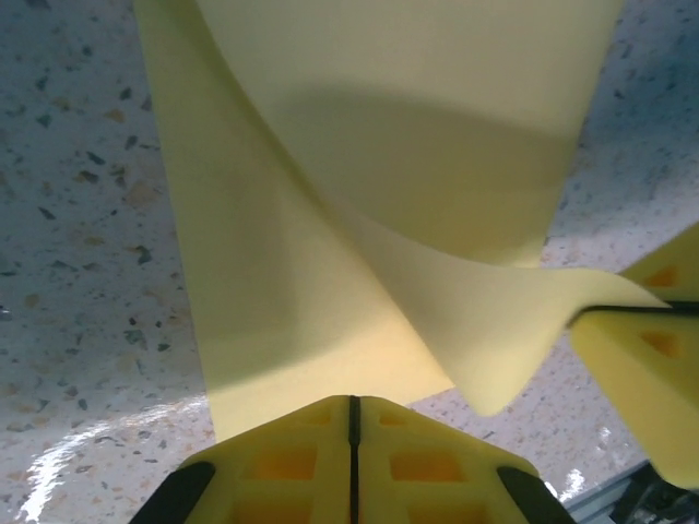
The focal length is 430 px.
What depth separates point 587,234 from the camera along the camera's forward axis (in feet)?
0.43

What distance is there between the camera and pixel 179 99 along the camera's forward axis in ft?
0.22

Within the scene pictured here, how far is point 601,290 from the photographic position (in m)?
0.08

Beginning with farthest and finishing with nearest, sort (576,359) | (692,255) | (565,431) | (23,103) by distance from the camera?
(565,431) > (576,359) > (692,255) > (23,103)

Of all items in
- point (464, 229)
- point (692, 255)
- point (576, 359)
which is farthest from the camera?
point (576, 359)

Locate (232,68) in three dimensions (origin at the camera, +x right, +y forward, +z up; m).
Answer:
(-0.019, 0.068, 0.031)

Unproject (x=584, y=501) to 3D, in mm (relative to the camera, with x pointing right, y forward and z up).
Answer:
(148, 264, -151)

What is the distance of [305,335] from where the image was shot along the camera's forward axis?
0.333 ft

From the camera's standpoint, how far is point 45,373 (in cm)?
7.9

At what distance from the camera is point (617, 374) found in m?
0.09

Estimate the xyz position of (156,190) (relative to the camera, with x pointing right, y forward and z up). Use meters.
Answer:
(-0.033, 0.072, 0.012)

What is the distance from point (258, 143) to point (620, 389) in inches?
3.47

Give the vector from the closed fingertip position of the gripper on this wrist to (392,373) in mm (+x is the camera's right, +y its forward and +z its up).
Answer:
(11, 30, 2)

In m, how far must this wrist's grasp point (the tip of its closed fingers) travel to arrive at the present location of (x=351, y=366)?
0.02

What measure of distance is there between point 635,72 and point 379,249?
8.2cm

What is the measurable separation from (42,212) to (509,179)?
0.10 meters

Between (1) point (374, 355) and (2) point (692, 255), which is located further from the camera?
(1) point (374, 355)

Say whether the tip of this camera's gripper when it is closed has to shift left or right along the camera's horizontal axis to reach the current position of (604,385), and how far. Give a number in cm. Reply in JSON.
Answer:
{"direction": "right", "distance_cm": 5.5}

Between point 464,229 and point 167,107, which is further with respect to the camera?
point 464,229

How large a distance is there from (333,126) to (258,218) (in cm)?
2.3

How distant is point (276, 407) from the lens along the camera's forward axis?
0.11m

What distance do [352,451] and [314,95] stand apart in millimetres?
60

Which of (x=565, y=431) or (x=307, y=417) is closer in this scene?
(x=307, y=417)

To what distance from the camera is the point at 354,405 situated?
0.08m

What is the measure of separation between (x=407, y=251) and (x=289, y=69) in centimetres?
4.5

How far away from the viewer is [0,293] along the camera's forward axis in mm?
69

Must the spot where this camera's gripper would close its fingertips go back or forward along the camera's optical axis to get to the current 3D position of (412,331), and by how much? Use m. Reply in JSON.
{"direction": "forward", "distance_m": 0.024}
